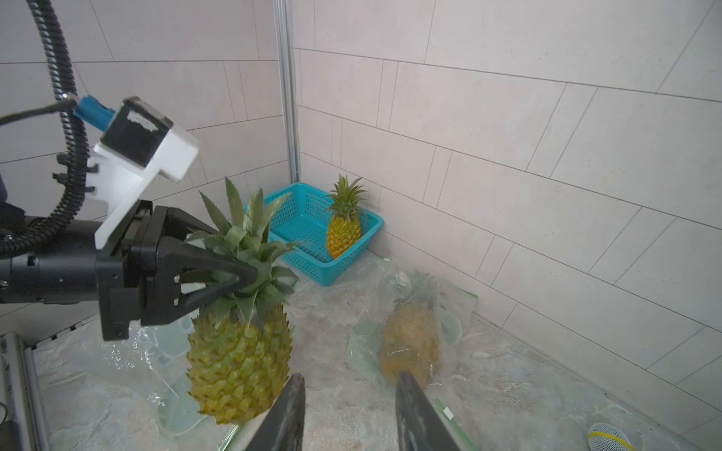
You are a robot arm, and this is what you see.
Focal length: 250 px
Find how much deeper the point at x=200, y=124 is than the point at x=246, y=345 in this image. About 36.9 cm.
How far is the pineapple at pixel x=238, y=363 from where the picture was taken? About 25.3 cm.
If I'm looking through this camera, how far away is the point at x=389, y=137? About 59.0 cm.
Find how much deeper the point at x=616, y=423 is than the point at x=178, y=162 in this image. About 27.3 cm.
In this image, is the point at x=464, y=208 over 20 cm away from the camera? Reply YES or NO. YES.
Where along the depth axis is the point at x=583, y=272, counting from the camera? About 45.9 cm.
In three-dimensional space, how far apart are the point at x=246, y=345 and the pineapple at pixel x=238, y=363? About 1.9 cm.
